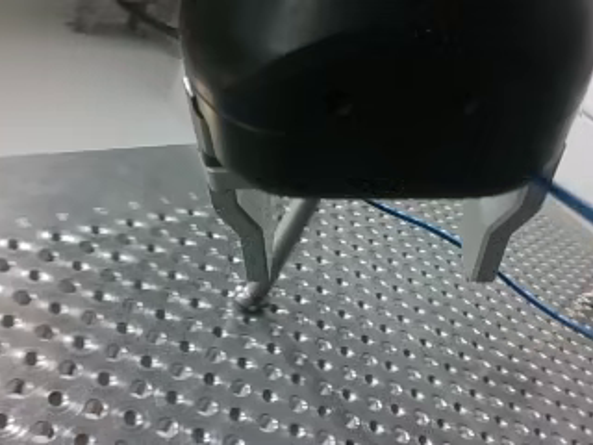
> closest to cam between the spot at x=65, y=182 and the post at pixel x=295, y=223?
post at pixel x=295, y=223
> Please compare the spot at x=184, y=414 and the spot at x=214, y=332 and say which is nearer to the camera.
spot at x=184, y=414
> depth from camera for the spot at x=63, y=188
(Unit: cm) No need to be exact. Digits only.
31
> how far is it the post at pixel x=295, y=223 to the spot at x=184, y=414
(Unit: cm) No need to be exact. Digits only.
10
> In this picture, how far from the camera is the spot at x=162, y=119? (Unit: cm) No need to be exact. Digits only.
173
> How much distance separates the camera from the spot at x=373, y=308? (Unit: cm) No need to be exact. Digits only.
34
